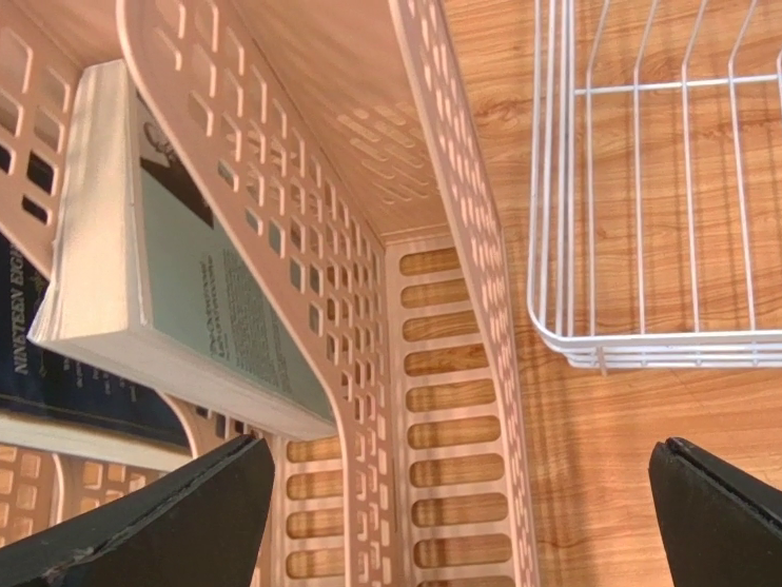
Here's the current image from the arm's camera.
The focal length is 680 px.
Where's the pink slotted organizer at [305, 96] relative to the claw, left or right? -> left
What's the along-axis gap between the gripper tips and the pink slotted organizer at [305, 96]? -> 8.9 in
